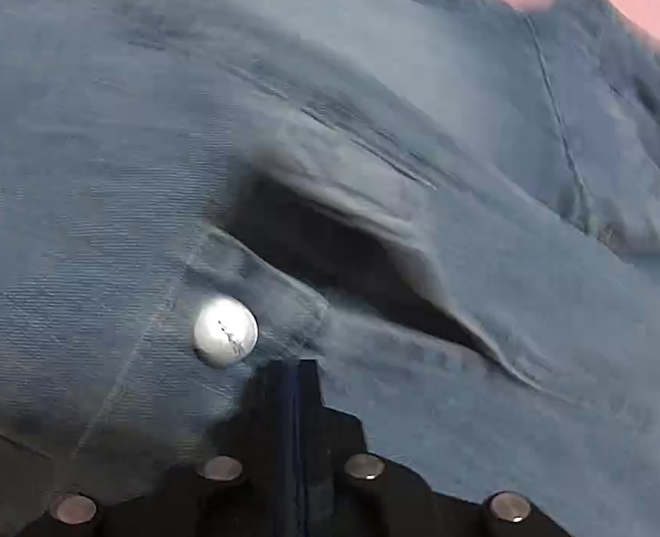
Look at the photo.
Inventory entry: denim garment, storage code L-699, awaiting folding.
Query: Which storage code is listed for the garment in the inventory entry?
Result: The storage code listed is L-699.
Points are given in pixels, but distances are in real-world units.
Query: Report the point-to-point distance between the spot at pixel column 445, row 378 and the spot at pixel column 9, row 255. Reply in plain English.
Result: About 13.1 cm.
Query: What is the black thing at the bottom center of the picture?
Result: A robot or hand-held gripper
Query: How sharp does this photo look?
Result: It's rather soft and blurry, especially toward the top.
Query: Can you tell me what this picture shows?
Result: It's a close-up of blue denim fabric, with a shiny metal button and a dark gap in the cloth, seen above a black gripper with round metal fasteners.
